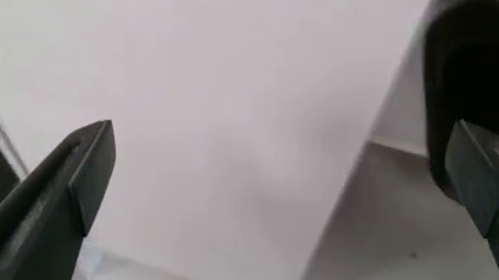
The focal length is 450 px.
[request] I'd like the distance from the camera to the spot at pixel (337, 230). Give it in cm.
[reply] 54.6 cm from the camera.
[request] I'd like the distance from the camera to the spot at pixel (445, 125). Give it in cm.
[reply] 34.4 cm from the camera.
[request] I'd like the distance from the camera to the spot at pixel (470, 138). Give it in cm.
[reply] 11.7 cm from the camera.
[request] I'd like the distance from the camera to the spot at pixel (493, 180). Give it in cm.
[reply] 10.5 cm from the camera.
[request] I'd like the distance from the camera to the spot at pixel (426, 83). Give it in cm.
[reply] 36.8 cm from the camera.
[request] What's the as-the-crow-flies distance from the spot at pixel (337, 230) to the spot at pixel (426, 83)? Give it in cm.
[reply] Best guess: 24.0 cm.
